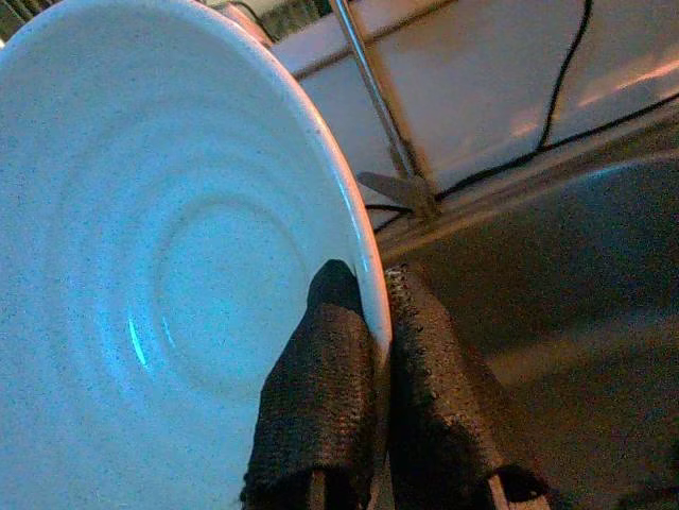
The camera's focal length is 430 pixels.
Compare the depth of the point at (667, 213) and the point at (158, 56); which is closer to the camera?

the point at (158, 56)

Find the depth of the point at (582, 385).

395 mm

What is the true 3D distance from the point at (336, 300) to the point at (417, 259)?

352 mm

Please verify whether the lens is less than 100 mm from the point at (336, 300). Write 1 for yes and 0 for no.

1

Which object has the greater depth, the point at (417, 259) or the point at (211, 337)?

the point at (417, 259)

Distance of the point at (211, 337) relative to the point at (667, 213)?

376 mm

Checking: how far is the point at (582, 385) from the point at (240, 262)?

387 mm

